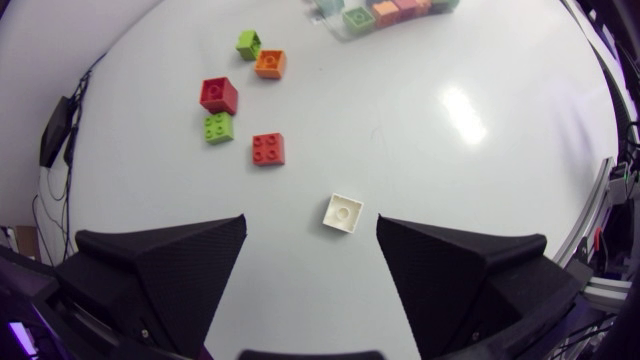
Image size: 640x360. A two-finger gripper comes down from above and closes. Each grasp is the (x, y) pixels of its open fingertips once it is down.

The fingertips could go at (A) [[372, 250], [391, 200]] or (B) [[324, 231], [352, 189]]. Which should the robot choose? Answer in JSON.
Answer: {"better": "B", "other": "misses"}

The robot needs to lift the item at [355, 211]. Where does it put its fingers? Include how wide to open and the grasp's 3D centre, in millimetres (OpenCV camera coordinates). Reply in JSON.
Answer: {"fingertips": [[318, 204], [367, 220]], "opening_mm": 53, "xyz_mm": [33, 51, 228]}

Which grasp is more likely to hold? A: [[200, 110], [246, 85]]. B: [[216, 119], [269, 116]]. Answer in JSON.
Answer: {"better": "A", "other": "finger_hits_object"}

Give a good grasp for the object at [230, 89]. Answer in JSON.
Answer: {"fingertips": [[202, 114], [240, 113]]}

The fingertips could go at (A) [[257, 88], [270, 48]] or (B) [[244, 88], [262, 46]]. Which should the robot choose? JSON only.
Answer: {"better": "A", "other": "slips"}

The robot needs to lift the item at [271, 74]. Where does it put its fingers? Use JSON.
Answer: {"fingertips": [[259, 93], [285, 45]]}

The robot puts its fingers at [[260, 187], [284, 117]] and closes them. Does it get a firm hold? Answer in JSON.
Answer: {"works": true}

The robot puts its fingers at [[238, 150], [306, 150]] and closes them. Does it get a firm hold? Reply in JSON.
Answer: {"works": true}

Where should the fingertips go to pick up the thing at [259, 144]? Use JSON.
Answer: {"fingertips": [[248, 153], [293, 149]]}

